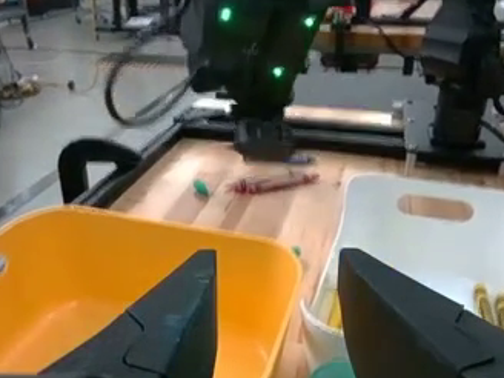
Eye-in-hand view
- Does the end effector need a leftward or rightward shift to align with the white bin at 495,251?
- Right.
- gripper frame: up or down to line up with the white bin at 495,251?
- Down.
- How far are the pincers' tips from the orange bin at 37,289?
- 302 mm.
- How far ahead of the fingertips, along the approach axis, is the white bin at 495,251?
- 249 mm.
